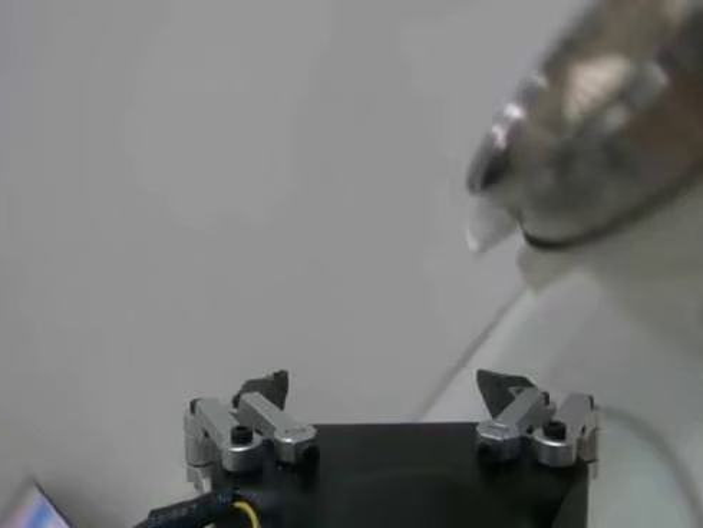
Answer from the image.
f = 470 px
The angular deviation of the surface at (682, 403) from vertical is 90 deg.
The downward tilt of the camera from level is 5 deg.
